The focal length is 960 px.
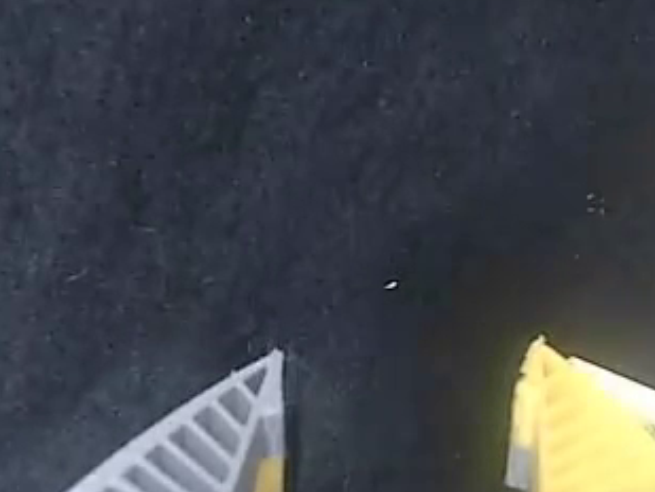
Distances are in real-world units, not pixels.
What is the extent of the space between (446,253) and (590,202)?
0.024 meters

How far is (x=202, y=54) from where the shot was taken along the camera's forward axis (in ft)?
0.490

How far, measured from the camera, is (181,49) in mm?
150

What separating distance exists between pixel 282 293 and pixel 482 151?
0.039m

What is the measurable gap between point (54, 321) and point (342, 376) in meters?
0.046

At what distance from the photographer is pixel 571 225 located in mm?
151

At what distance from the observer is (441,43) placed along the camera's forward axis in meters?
0.148

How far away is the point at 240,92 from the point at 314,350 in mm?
42

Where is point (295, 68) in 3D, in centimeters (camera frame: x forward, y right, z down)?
(14.9, -0.5, -2.7)

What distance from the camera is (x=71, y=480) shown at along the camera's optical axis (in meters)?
0.157

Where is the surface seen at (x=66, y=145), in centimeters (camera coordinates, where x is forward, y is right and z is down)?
(15.2, -4.0, -1.6)

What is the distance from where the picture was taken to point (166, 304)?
15.4cm

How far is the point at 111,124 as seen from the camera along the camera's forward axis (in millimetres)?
151

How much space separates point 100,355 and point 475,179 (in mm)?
65

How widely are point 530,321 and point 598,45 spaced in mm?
45

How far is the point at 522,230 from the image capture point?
5.95 inches

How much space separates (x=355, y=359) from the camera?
15.4cm

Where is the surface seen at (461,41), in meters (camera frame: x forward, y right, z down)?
(0.148, 0.021, -0.032)
